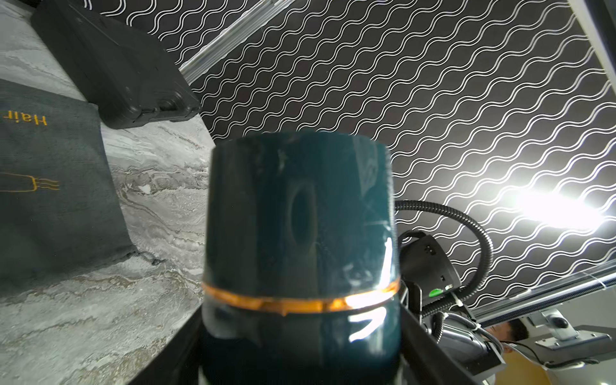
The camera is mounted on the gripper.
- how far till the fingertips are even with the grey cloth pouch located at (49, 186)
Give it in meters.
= 0.171
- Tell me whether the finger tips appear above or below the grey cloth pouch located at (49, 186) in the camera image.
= below
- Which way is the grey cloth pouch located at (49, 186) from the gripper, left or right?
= left
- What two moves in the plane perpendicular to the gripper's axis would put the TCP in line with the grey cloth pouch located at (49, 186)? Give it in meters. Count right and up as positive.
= [-0.311, -0.036]
